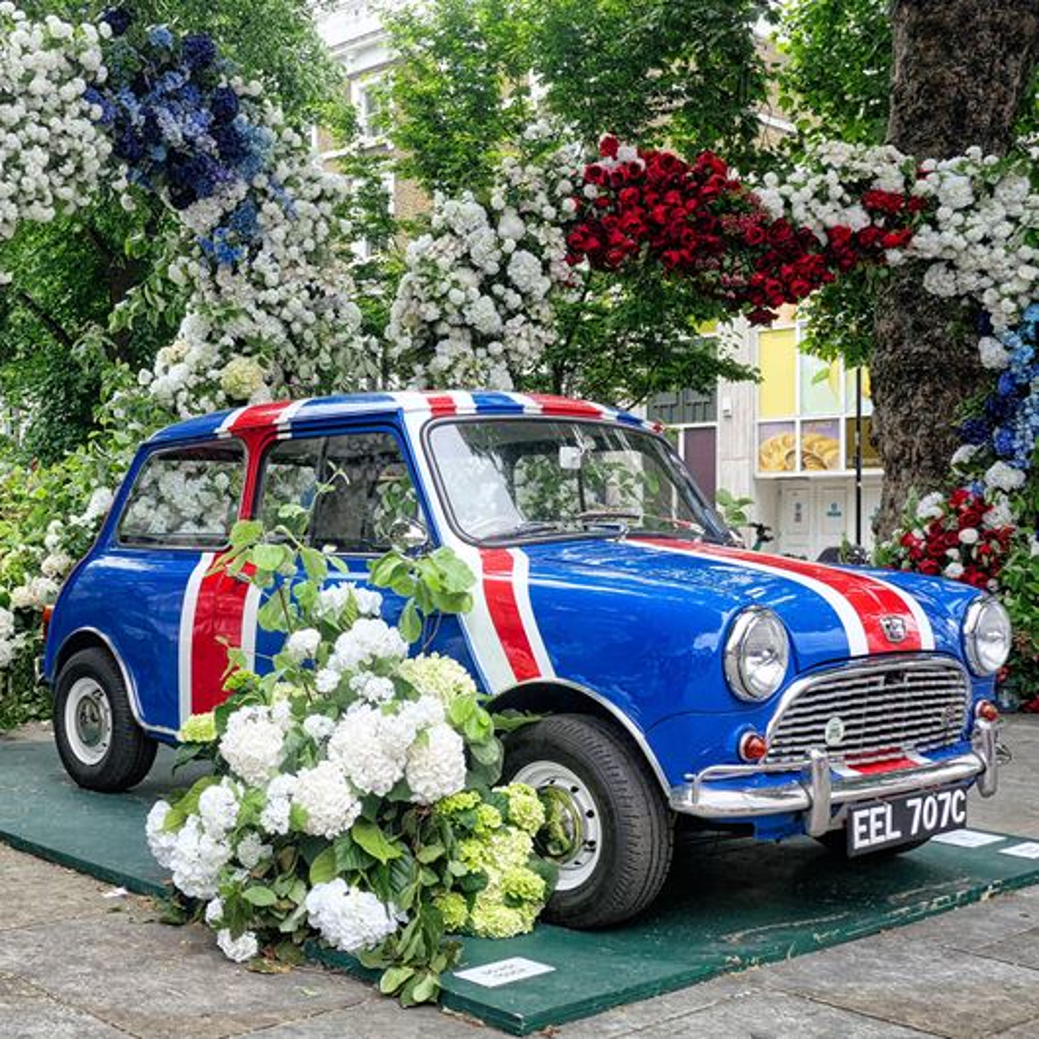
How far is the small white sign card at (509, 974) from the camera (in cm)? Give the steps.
Edge pixels: (453, 976), (554, 967)
Actual size ~ 29.4 cm
Apparent size = sqrt((554 - 453)**2 + (976 - 967)**2) = 101 px
Focal length ~ 1530 px
Distance from the camera = focal length * actual size / apparent size = 1530 * 29.4 / 101 = 445.4 cm
